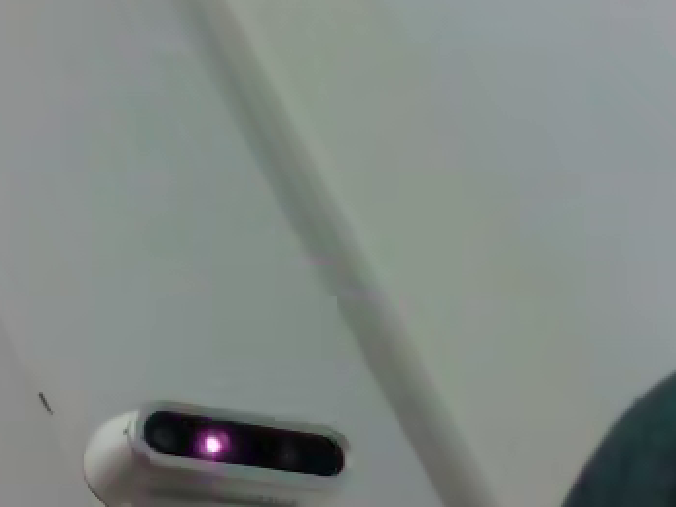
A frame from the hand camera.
<question>Distance of the point at (509, 346) from the lens? Round it. Tell me briefly.</question>
<answer>Depth: 1.1 m.</answer>
<question>Depth check: which is nearer the camera, the point at (591, 0) or the point at (164, 336)? Tell me briefly.</question>
<answer>The point at (591, 0), it seems.</answer>
<question>How much is the distance from the point at (164, 336) to the point at (421, 20)? Round it. Tell me briefly.</question>
<answer>About 0.6 m apart.</answer>
<question>Tell me which of the point at (435, 379) and the point at (421, 20) is more distant from the lens. Answer in a sentence.</question>
<answer>The point at (435, 379) is farther.</answer>
<question>What's the z-distance of the point at (6, 166) from the camera? Round it. Tell me briefly.</question>
<answer>Maybe 1.4 m.</answer>
